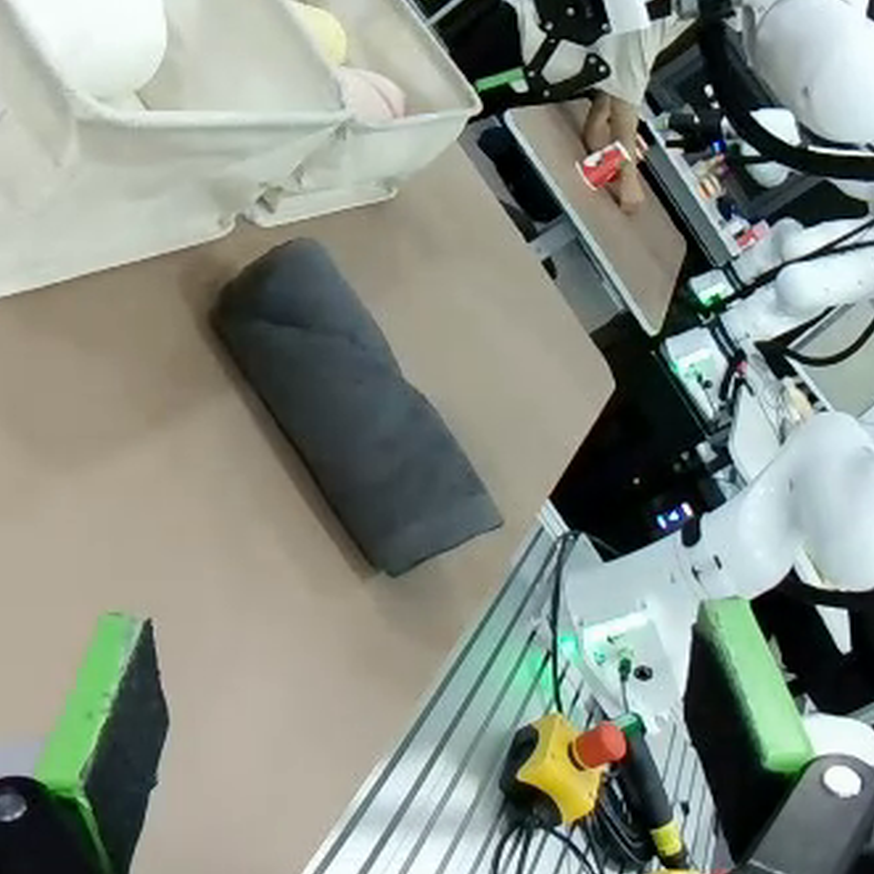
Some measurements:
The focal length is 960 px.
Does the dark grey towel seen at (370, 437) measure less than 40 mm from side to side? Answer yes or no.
no
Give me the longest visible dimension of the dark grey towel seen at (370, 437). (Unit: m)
0.204 m
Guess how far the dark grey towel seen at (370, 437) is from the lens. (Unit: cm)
55.2 cm
